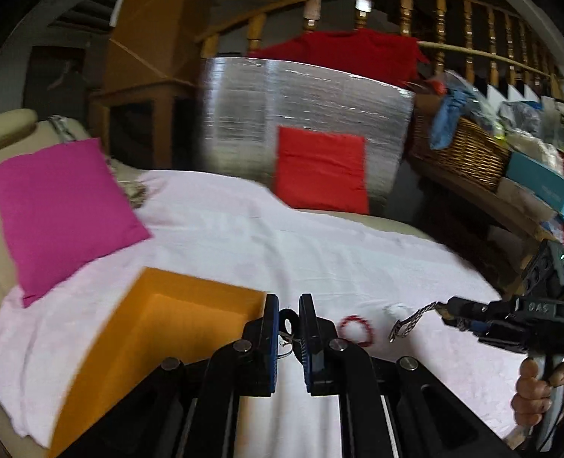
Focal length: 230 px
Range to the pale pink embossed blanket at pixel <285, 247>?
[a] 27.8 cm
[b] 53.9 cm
[b] 53.9 cm
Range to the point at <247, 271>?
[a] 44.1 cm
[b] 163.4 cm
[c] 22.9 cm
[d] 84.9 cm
[a] 44.1 cm
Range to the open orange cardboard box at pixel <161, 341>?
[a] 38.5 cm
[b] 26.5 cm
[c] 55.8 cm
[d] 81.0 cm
[b] 26.5 cm
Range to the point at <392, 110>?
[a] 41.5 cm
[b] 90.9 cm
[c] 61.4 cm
[b] 90.9 cm
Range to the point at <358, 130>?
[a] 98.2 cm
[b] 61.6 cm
[a] 98.2 cm
